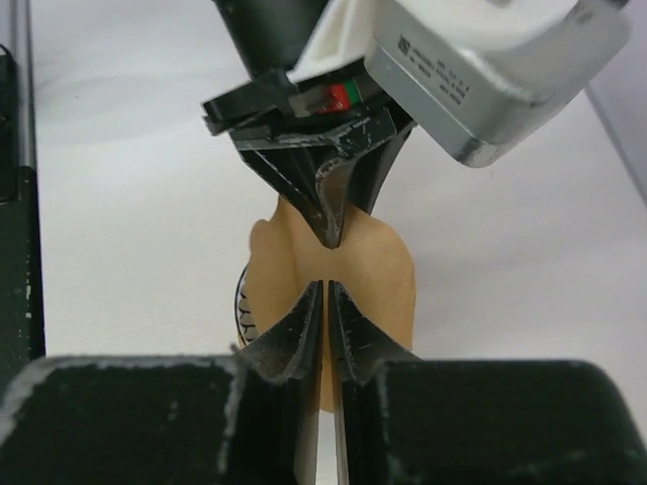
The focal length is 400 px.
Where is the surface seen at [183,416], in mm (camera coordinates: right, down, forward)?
(-11, 13, 30)

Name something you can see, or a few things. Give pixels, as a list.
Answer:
- dripper [243, 311]

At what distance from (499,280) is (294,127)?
0.360 metres

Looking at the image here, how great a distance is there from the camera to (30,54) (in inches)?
19.95

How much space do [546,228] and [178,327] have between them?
0.429m

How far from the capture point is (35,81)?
0.494 meters

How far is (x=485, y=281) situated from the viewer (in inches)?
17.26

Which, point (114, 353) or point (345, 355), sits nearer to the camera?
point (345, 355)

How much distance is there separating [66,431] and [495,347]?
443 millimetres

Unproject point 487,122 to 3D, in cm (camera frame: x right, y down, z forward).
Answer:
(4.1, -3.2, 10.2)

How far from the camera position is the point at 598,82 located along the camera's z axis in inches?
20.29

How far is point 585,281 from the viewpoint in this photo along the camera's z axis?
44.6 cm

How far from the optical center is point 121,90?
0.496 metres

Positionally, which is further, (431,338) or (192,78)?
(192,78)

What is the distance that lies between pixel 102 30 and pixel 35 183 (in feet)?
0.758

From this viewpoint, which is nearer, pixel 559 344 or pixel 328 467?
pixel 328 467

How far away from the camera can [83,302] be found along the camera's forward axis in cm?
40.9

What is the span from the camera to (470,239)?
45.4 cm
